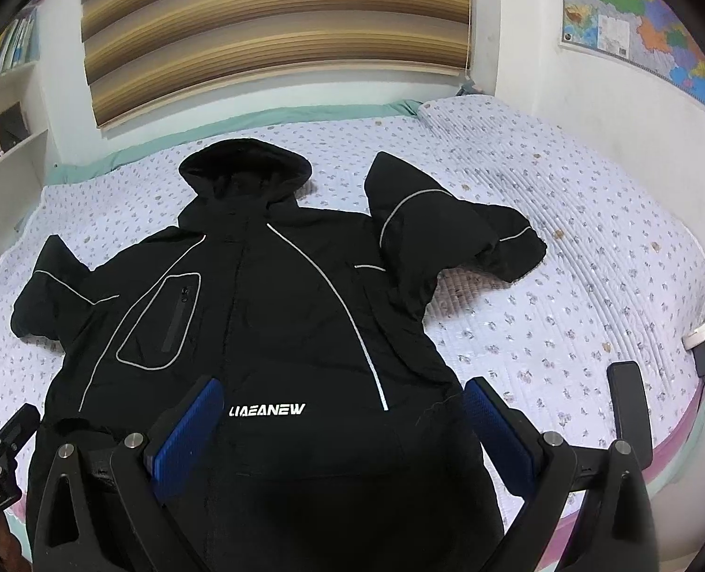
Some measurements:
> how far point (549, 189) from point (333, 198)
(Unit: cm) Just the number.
51.3
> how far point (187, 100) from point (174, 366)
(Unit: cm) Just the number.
94.8
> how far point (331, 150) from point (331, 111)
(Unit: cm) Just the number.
26.6
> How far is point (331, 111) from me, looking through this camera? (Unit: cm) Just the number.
89.8
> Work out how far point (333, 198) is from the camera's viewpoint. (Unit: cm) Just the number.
62.1
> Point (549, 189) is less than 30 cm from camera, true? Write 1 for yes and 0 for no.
0
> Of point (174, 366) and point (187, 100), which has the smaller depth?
point (174, 366)
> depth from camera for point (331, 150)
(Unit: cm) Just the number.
76.4
